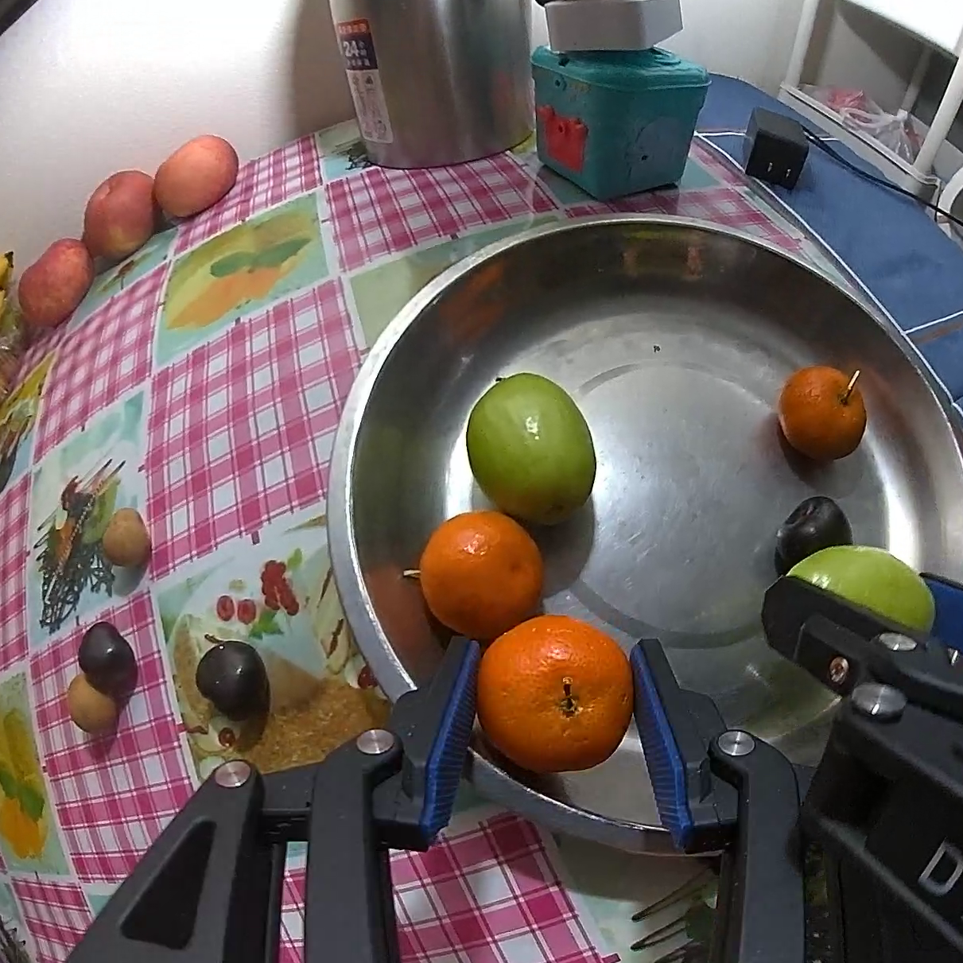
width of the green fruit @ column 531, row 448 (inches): 1.4
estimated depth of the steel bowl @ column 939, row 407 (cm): 14.5
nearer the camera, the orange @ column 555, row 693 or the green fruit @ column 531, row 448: orange
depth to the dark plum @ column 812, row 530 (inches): 5.5
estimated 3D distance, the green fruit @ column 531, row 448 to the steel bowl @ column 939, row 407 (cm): 16.3
